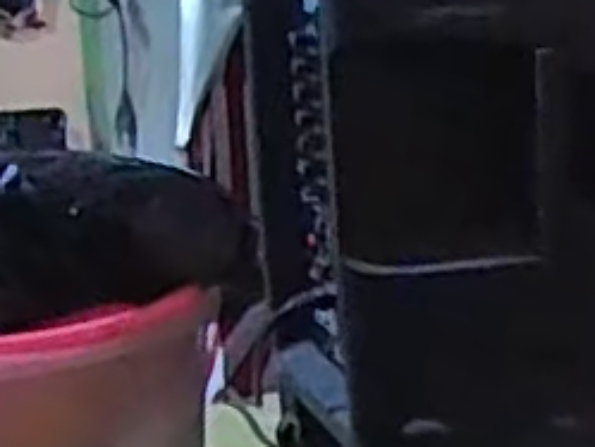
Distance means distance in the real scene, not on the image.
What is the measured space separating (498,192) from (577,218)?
2.28 inches

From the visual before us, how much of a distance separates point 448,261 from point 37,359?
0.295 meters

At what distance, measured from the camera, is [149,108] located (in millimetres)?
1780

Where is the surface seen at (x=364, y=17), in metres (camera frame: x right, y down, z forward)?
(0.043, -0.134, 0.876)

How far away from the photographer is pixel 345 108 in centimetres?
89.8

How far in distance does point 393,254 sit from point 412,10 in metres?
0.164

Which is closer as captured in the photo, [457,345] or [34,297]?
[34,297]

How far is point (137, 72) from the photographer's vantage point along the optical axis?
69.04 inches

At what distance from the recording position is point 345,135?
0.905m

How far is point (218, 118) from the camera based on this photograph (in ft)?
4.948

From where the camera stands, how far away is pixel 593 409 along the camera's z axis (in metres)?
0.926

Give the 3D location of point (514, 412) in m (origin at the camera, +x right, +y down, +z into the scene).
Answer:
(0.149, 0.130, 0.923)

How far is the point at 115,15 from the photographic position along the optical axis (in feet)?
5.649

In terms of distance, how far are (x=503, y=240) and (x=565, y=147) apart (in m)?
0.076

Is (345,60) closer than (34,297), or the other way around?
(34,297)

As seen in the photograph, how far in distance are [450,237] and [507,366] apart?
0.098m

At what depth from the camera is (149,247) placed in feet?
2.655

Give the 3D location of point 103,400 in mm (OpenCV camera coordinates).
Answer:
(-112, 103, 810)

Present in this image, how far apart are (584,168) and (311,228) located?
0.255m

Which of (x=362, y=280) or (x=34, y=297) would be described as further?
(x=362, y=280)

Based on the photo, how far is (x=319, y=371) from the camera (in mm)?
1134
